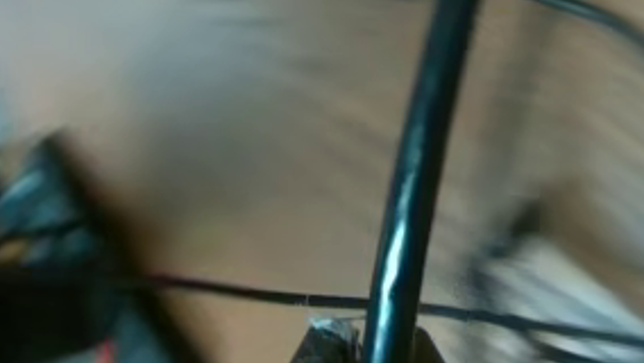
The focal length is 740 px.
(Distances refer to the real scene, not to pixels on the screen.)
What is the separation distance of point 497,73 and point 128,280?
0.299 metres

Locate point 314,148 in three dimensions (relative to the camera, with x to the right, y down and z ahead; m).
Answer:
(-0.003, -0.017, 0.373)

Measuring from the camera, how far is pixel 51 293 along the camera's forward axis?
464 mm

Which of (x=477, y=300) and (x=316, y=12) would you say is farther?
(x=316, y=12)

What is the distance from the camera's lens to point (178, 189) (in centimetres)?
47.1

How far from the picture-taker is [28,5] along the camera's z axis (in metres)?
0.624

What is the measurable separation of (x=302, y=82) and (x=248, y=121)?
0.050 m

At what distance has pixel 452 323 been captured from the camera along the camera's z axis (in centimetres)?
31.9

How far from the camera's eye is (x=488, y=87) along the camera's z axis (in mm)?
290

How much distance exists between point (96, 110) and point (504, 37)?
0.351 meters

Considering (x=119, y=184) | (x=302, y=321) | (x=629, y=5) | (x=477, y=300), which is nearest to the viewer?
(x=629, y=5)

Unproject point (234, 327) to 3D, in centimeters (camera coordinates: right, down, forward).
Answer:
(-4.8, 8.2, 43.9)

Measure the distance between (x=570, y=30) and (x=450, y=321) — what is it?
0.134 metres

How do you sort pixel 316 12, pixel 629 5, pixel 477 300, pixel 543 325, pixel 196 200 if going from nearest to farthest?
pixel 629 5
pixel 543 325
pixel 477 300
pixel 316 12
pixel 196 200

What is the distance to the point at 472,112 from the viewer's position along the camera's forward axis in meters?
0.298

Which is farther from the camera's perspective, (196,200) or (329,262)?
(196,200)

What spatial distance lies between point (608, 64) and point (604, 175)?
4.0 cm

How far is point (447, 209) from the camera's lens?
314 mm

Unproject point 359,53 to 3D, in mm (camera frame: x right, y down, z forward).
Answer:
(18, -60, 342)

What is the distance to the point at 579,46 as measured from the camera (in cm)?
25.9

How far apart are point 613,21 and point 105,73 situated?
38.2 centimetres

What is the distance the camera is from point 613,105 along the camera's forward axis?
25.2cm
